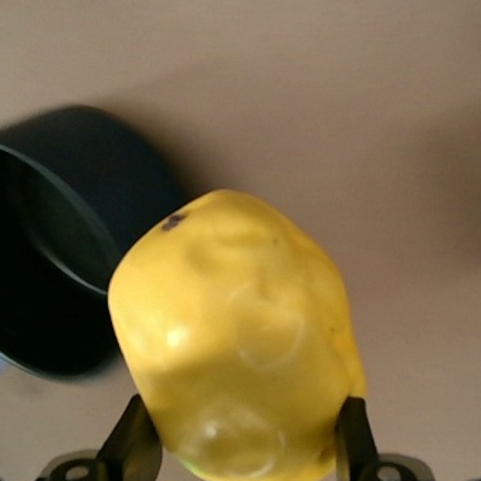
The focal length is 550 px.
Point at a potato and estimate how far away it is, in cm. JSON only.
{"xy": [236, 341], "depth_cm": 13.3}
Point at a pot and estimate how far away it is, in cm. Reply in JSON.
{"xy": [30, 237], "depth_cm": 43.2}
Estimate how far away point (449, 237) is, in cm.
31.2
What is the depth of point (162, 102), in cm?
34.3
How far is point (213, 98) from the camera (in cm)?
32.9
